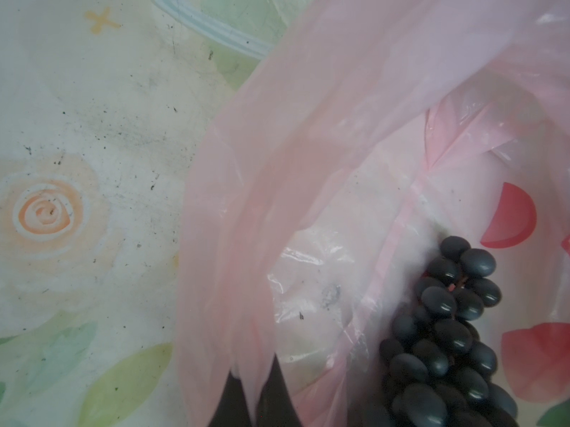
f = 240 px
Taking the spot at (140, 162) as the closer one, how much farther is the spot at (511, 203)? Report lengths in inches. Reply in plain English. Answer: Along the viewing axis, the spot at (511, 203) lies beyond the spot at (140, 162) by 3.5 inches.
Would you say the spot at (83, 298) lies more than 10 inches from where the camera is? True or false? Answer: false
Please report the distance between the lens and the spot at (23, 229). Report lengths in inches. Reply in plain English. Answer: The spot at (23, 229) is at a depth of 4.7 inches.
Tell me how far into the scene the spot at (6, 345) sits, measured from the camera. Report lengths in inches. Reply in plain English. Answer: The spot at (6, 345) is at a depth of 4.3 inches.
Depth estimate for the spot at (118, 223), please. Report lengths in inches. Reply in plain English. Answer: The picture puts the spot at (118, 223) at a depth of 5.4 inches.
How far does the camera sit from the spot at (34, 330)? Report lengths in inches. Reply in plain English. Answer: From the viewpoint of this photo, the spot at (34, 330) is 4.5 inches away.
